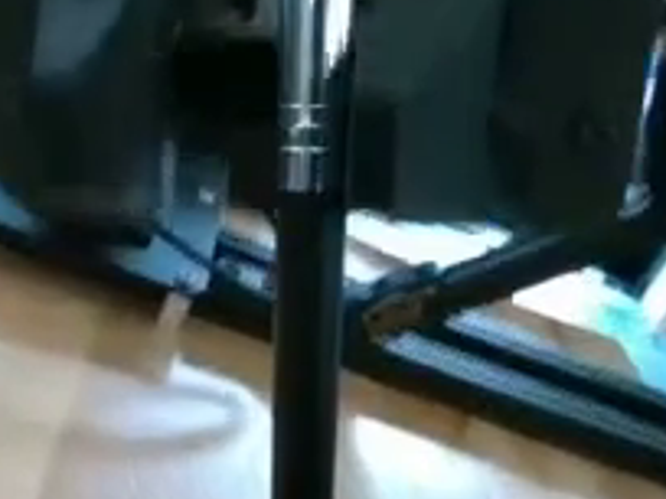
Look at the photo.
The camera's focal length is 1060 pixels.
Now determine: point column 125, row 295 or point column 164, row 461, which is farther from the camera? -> Point column 125, row 295
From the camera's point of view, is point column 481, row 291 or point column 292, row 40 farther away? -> Point column 481, row 291
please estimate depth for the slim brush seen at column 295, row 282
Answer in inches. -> About 4 inches
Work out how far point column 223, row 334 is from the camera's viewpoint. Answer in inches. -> About 20 inches
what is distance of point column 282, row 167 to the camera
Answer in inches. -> About 4 inches
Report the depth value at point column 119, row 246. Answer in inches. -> About 20 inches
